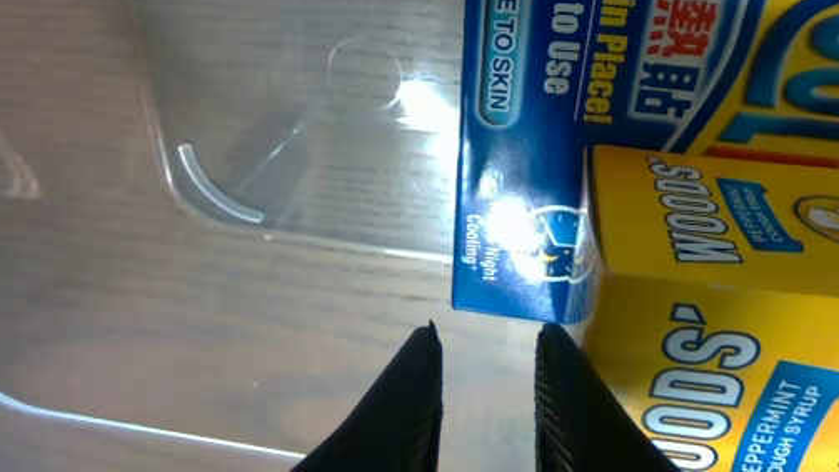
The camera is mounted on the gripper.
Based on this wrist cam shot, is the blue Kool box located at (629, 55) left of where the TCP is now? no
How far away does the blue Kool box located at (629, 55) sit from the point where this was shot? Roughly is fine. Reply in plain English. The depth at the blue Kool box located at (629, 55) is 10 centimeters.
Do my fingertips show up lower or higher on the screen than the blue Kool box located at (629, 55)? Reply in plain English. In the image, the fingertips appear lower than the blue Kool box located at (629, 55).
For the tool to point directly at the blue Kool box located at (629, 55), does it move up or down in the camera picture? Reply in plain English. To face the blue Kool box located at (629, 55) head-on, the arm should shift in its camera frame up.
